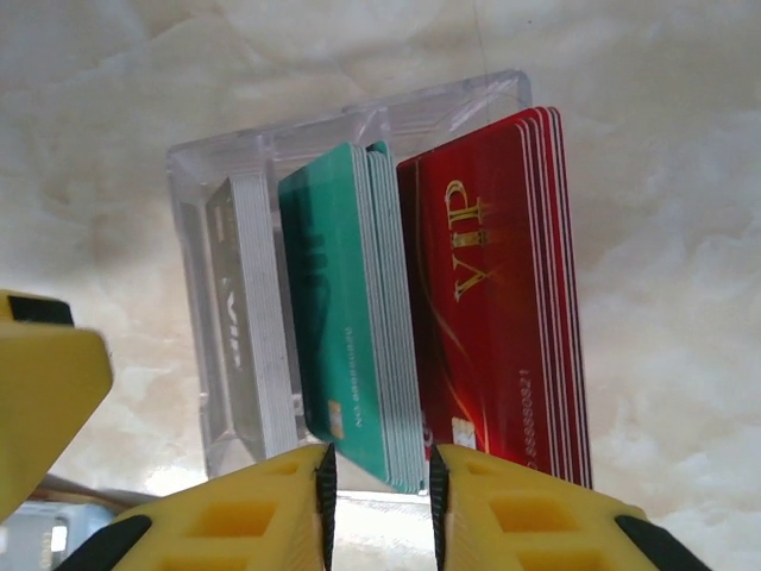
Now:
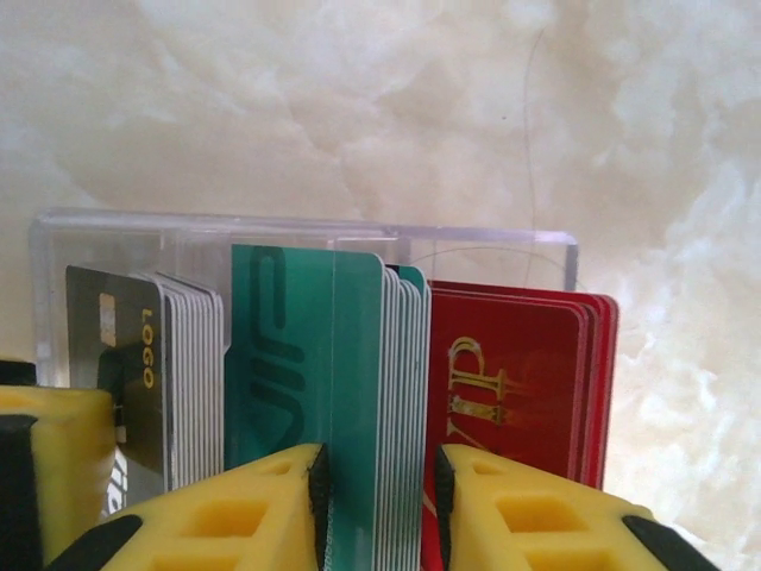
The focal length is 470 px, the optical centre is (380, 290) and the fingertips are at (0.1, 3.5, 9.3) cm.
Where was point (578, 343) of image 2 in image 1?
[524, 152]
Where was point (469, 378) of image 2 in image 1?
[460, 214]
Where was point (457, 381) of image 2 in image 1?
[453, 220]
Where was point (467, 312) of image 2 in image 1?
[450, 159]
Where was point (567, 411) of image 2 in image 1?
[526, 214]
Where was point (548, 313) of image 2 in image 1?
[500, 136]
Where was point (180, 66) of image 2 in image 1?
[260, 57]
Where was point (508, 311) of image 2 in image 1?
[474, 146]
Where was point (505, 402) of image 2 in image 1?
[484, 224]
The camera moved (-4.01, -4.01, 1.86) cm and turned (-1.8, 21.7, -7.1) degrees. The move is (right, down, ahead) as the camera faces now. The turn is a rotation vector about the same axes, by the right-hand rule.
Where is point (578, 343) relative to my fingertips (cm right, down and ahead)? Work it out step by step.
In image 1: (524, 152)
Lens distortion: small
With the camera's turn undone = (524, 152) rotated by (1.8, -21.7, 7.1) degrees = (359, 150)
Parallax in x = 359 - 578 = -219 px
Pixels from centre = 359 - 380 = -21 px
Depth = (focal length × move right - pixels from centre × move ahead) / parallax = (470 × (-4.01) - (-21) × 1.86) / (-219) = (-1884.7 - (-39.06)) / (-219) = -1845.64 / (-219) = 8.4 cm
Right of the camera = (x - centre x) × depth / focal length = (578 - 380) × 8.4 / 470 = 3.5 cm
Down from the camera = (y - centre y) × depth / focal length = (343 - 290) × 8.4 / 470 = 0.9 cm
From the fingertips = (right, down, depth) - fingertips = (3.5, 0.9, 8.4) - (0.1, 3.5, 9.3) = (3.4, -2.6, -0.9) cm
Between the fingers? no
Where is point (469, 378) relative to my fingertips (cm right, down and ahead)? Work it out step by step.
In image 1: (460, 214)
Lens distortion: small
With the camera's turn undone = (460, 214) rotated by (1.8, -21.7, 7.1) degrees = (290, 198)
Parallax in y = 198 - 378 = -180 px
Pixels from centre = 198 - 290 = -92 px
Depth = (focal length × move down - pixels from centre × move ahead) / parallax = (470 × (-4.01) - (-92) × 1.86) / (-180) = (-1884.7 - (-171.12)) / (-180) = -1713.58 / (-180) = 9.5 cm
Right of the camera = (x - centre x) × depth / focal length = (469 - 380) × 9.5 / 470 = 1.8 cm
Down from the camera = (y - centre y) × depth / focal length = (378 - 290) × 9.5 / 470 = 1.8 cm
From the fingertips = (right, down, depth) - fingertips = (1.8, 1.8, 9.5) - (0.1, 3.5, 9.3) = (1.7, -1.7, 0.2) cm
Between the fingers? maybe
